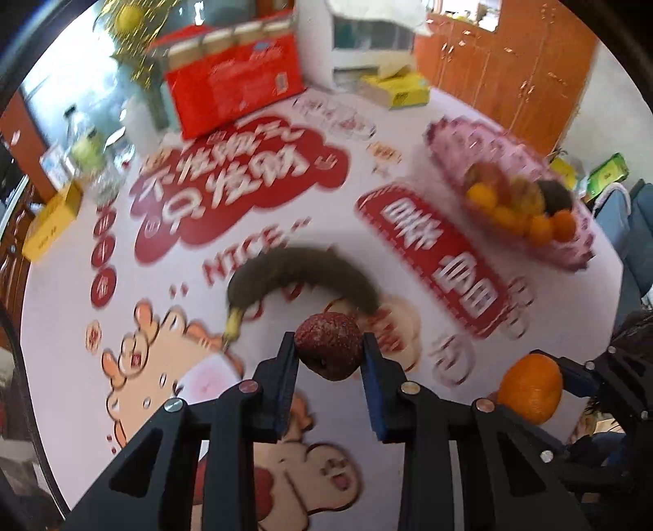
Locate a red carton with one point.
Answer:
(233, 82)

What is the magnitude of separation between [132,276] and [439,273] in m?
0.348

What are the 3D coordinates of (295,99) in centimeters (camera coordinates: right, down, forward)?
(-6.3, -38.4, 44.2)

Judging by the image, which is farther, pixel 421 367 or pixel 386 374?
pixel 421 367

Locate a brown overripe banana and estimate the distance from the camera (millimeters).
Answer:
(302,270), 212 millimeters

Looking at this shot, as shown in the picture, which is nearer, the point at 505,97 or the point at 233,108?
the point at 233,108

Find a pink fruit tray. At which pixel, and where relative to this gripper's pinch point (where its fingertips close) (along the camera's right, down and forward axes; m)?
(469,143), offset (0.223, -0.240, 0.168)

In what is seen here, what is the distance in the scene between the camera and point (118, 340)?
199 mm

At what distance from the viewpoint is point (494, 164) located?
0.233m

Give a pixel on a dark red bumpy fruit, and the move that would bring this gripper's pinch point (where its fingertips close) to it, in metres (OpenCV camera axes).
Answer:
(329,347), offset (0.002, -0.005, -0.027)

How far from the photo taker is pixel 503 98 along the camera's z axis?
107.1 cm

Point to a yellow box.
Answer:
(53, 221)

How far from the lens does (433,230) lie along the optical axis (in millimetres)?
264

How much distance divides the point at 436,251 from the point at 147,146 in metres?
0.547

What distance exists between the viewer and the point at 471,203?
21.4 cm

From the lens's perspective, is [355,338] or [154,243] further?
[154,243]

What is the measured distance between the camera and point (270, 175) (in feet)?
1.016

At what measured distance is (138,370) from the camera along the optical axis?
0.187 meters

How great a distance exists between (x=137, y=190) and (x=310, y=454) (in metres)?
0.442

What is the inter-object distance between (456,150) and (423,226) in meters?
0.149

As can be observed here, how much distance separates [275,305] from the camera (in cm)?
22.2

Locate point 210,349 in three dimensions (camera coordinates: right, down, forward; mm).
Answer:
(-102, 65, 202)
